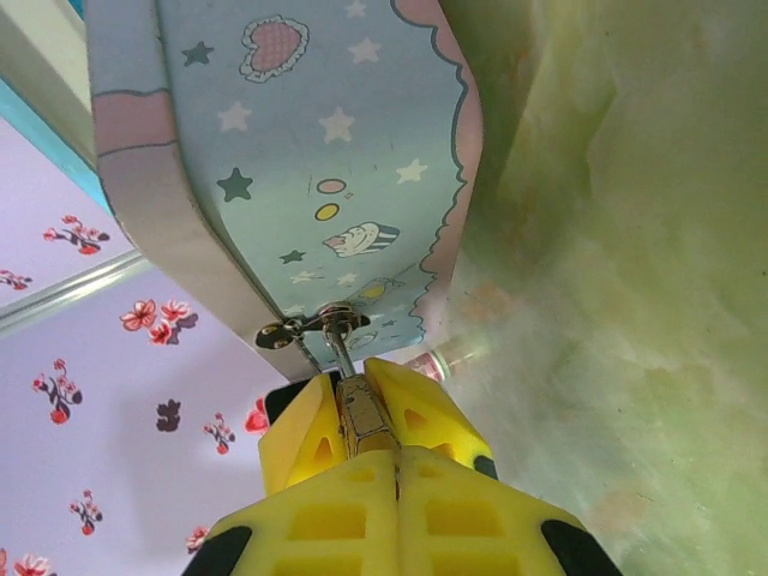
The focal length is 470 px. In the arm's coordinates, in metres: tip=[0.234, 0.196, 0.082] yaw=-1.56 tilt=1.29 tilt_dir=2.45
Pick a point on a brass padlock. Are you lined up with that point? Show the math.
Brass padlock: at (361, 414)
Where the gripper would land if lowered vertically: (684, 322)
Error right in the image ≈ -0.014 m
Error up in the image ≈ -0.009 m
Image right, in the arm's axes = (cos(yaw), sin(yaw)) = (cos(-1.56), sin(-1.56)) = (0.011, -1.000)
Image up, in the arm's axes = (-sin(yaw), cos(yaw)) = (1.000, 0.011)
Move = error right × image right + error up × image up = -0.014 × (0.011, -1.000) + (-0.009) × (1.000, 0.011) = (-0.009, 0.014) m
New position = tip + move = (0.234, 0.196) + (-0.009, 0.014) = (0.225, 0.210) m
Length of the move = √((-0.009)² + 0.014²) = 0.017 m
Lined up (within 0.02 m)? 0.017 < 0.02, so yes
